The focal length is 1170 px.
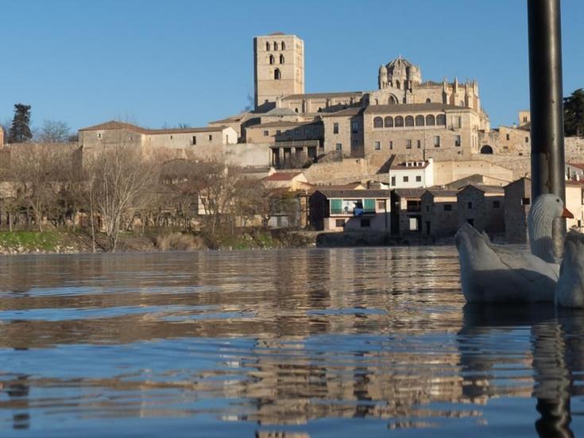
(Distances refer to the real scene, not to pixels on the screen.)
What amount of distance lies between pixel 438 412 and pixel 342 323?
6492 mm

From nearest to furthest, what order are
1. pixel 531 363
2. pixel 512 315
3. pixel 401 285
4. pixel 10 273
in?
pixel 531 363 < pixel 512 315 < pixel 401 285 < pixel 10 273

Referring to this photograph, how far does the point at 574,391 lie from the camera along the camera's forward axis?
18.8ft

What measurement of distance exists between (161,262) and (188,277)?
53.6 ft

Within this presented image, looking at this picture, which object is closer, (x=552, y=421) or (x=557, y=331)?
(x=552, y=421)

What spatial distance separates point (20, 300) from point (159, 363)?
10.4 m

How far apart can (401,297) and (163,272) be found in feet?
53.8

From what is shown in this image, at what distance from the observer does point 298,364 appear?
7.63 m

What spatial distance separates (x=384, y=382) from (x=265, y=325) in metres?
5.14

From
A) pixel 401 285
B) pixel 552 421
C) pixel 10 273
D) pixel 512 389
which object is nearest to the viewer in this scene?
pixel 552 421

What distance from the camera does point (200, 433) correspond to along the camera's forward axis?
484 centimetres

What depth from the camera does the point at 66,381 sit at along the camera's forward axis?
699 centimetres

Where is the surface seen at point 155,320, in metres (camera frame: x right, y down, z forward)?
(-1.40, 1.05, 12.56)

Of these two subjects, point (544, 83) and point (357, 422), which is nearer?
point (357, 422)

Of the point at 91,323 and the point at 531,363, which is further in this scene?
the point at 91,323

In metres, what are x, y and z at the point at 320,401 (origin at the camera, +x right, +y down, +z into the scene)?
(0.14, 0.87, 5.72)

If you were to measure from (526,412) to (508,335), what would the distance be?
14.3ft

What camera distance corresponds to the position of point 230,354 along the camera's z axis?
8.47 m

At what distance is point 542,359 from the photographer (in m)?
7.39

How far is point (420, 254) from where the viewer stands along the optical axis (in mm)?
53588

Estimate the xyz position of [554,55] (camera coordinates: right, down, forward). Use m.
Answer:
(2.97, -1.85, 13.01)

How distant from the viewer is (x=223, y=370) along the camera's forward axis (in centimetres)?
737

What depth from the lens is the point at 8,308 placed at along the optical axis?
1573cm
